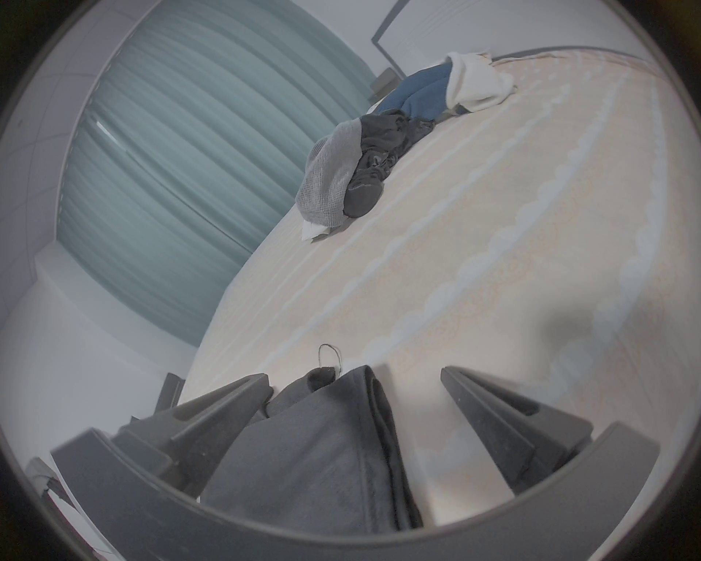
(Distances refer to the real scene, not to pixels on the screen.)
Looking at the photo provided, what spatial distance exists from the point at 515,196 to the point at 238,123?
162.8cm

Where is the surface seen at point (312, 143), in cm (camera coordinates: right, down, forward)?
(-27.0, -99.2, 117.1)

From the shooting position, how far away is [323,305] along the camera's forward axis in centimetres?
20.4

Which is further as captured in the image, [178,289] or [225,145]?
[178,289]

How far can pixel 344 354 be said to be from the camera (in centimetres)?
14.3

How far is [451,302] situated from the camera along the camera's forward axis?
10.6cm

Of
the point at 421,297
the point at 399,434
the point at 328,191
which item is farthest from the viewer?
the point at 328,191

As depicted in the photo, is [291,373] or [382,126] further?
[382,126]

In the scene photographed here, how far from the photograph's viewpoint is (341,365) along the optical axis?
138 millimetres

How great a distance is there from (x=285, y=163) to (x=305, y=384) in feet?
4.926

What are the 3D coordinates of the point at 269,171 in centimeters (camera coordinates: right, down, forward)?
(-59.7, -80.9, 121.4)

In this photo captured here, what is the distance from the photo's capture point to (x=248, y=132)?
1.021 meters

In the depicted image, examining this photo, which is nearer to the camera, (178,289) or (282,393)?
(282,393)

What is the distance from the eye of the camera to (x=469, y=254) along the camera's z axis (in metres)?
0.113

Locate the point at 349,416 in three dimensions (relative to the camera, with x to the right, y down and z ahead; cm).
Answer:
(0.0, 7.8, 9.5)

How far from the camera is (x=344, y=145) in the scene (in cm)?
25.4

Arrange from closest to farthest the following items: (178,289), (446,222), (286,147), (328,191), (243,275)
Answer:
(446,222)
(328,191)
(243,275)
(286,147)
(178,289)

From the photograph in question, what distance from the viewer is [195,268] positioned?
146.1cm

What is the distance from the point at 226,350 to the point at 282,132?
1.408m

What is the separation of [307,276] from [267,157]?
1358 mm

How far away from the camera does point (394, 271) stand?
15.6 centimetres

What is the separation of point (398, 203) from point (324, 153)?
0.438 ft

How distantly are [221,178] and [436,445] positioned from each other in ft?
5.586
